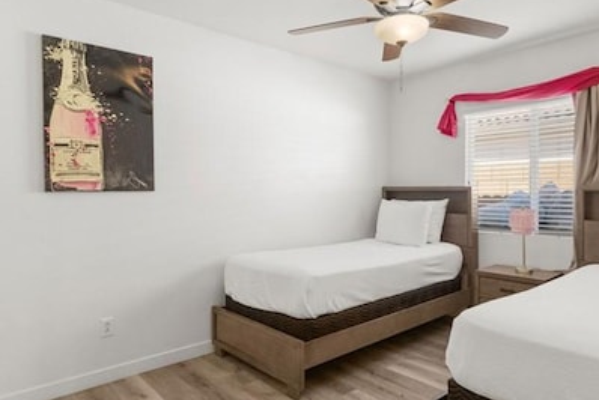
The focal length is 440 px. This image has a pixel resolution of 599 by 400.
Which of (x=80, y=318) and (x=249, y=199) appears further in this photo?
(x=249, y=199)

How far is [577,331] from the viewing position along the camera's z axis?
143cm

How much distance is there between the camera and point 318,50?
12.6ft

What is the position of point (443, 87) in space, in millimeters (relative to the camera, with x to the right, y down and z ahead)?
(1458, -1131, 4238)

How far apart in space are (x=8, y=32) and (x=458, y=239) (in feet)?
12.0

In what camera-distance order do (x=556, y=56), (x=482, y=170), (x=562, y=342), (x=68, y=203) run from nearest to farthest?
(x=562, y=342) → (x=68, y=203) → (x=556, y=56) → (x=482, y=170)

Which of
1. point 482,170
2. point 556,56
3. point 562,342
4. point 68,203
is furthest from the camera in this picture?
point 482,170

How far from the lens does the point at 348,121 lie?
4393 mm

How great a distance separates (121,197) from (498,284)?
9.15ft

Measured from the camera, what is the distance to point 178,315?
129 inches

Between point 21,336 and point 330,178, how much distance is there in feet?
8.60

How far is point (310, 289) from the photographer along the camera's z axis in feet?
8.68

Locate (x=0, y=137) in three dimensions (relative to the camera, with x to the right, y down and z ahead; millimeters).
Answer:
(-1628, -349, 2609)

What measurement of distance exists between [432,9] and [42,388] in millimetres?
3080

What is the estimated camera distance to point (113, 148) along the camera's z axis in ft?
9.73

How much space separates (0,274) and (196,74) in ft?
5.77

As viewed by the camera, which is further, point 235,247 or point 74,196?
point 235,247

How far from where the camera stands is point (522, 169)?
3663 mm

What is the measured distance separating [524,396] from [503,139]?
2.89 metres

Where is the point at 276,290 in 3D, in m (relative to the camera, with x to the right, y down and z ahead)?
(-0.13, 0.58, 2.82)

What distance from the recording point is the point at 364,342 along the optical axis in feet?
9.60

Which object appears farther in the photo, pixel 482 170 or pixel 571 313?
pixel 482 170

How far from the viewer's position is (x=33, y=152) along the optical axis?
107 inches
